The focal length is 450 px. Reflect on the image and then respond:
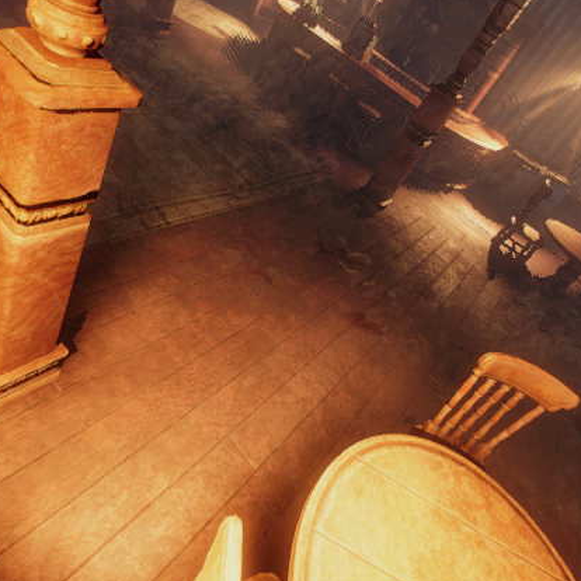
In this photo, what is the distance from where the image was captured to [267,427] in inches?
111

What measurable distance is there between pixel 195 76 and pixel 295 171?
7.13ft

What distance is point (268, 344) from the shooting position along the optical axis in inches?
130

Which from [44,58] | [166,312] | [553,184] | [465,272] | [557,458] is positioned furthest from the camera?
[553,184]

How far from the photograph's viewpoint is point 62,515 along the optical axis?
6.73 ft

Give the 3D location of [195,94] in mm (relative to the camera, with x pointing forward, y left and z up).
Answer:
(5610, 1225, 2549)

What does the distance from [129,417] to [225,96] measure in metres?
4.93

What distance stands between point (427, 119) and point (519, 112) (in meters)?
5.08

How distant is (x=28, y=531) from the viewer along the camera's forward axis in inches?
77.3

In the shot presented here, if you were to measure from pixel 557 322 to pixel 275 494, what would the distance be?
5.08 meters

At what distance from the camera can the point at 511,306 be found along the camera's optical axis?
569cm

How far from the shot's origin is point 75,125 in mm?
1377

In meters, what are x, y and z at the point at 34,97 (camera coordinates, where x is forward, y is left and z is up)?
(1.19, 0.70, 0.53)

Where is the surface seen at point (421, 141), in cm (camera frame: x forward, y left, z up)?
(501, -151, 173)

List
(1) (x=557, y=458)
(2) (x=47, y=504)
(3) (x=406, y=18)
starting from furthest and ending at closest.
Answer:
(3) (x=406, y=18) > (1) (x=557, y=458) > (2) (x=47, y=504)

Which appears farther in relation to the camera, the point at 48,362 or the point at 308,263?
the point at 308,263

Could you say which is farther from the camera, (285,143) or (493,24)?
(285,143)

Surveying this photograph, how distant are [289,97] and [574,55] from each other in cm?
533

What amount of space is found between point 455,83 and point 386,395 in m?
3.39

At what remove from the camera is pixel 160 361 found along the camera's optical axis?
2.79m

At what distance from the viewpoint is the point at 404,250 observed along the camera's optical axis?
5.40 m

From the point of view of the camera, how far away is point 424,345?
4.20 metres

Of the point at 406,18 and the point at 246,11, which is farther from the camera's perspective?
the point at 246,11
